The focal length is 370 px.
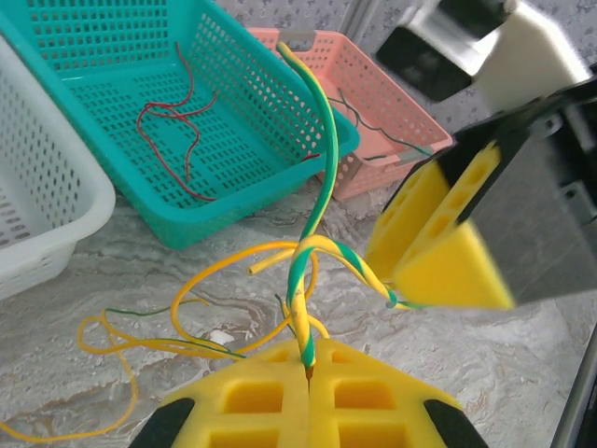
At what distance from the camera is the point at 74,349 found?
28.5cm

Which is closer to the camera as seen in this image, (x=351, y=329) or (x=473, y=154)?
(x=473, y=154)

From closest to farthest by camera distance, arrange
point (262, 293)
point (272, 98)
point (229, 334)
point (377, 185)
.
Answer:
point (229, 334), point (262, 293), point (272, 98), point (377, 185)

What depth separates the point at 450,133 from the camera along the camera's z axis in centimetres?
77.2

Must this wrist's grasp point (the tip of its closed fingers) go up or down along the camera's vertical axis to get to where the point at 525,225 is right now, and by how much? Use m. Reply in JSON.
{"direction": "up", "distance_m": 0.035}

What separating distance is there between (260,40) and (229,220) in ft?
1.06

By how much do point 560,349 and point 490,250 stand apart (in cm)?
48.1

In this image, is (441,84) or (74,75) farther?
(74,75)

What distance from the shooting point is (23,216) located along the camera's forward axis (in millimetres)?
327

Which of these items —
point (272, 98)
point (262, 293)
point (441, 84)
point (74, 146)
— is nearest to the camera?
point (441, 84)

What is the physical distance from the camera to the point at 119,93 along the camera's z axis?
472mm

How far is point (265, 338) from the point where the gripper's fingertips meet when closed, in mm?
255

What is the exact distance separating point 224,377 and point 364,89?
0.64 metres

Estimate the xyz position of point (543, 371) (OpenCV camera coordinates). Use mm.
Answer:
(296, 180, 446)

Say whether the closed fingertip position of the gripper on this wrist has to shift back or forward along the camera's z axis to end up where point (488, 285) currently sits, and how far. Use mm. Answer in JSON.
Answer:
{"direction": "forward", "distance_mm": 28}

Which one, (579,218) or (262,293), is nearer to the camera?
(579,218)

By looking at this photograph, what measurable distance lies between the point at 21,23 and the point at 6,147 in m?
0.16

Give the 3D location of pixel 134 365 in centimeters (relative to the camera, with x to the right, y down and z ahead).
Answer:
(-13.6, 11.4, 29.3)

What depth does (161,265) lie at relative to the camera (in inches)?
13.93

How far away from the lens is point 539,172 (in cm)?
11.8

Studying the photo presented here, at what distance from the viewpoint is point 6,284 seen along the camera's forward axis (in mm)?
256

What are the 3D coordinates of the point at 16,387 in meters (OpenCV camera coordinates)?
(-0.205, 0.116, 0.259)

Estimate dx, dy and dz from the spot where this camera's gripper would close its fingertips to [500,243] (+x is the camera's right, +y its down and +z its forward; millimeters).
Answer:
(64, -29, 27)

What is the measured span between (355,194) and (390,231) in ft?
1.11

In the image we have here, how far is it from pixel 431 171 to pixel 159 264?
274 millimetres

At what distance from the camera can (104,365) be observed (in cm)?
28.6

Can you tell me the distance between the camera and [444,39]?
146 millimetres
